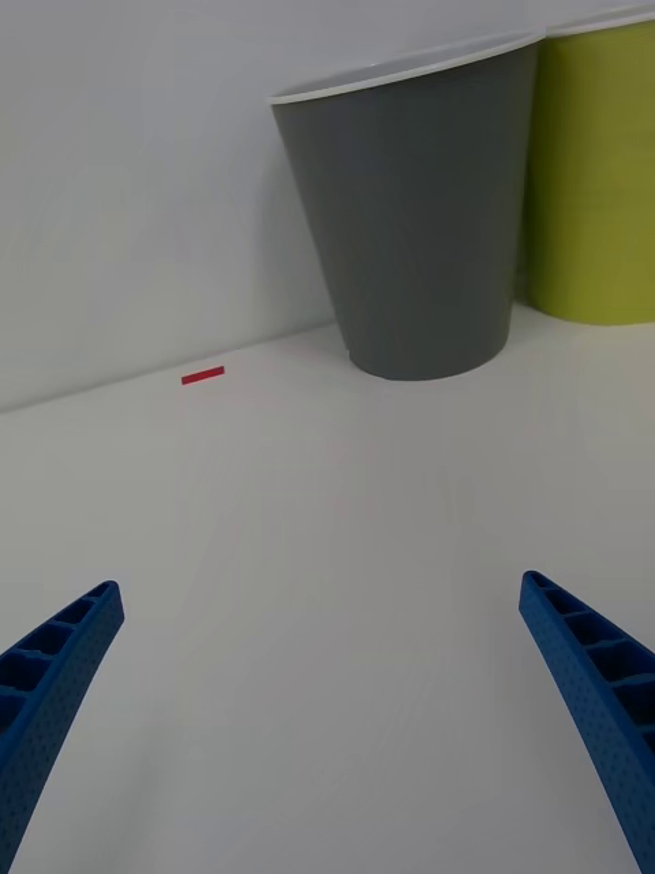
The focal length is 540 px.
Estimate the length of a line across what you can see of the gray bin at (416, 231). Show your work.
Physical span ~ 28.2 cm
Edge pixels: (402, 56), (488, 361)
Apparent span = sqrt((488 - 402)**2 + (361 - 56)**2) = 317 px
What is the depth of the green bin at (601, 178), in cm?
41.6
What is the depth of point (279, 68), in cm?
46.3
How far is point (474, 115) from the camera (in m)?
0.340
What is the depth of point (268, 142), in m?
0.491
